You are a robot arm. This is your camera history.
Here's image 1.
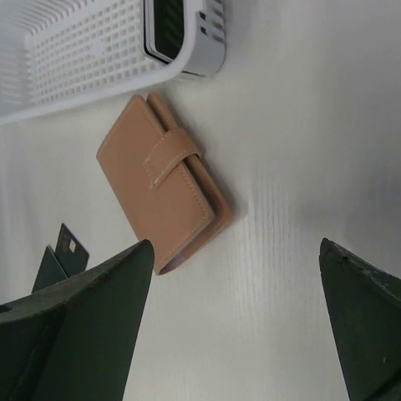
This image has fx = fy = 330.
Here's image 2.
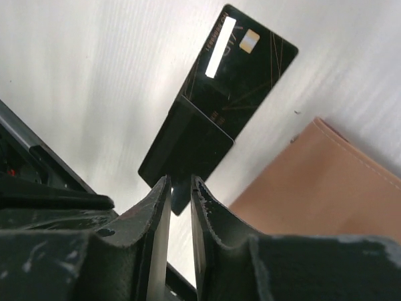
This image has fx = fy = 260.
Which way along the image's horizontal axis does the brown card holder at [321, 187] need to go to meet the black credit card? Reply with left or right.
left

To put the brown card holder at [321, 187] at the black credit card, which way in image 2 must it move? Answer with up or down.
up

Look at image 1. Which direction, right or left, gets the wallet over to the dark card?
left

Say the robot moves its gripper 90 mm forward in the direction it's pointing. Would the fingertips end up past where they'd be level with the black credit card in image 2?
yes

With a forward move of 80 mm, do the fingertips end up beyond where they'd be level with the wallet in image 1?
yes

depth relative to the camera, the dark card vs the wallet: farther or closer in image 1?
farther

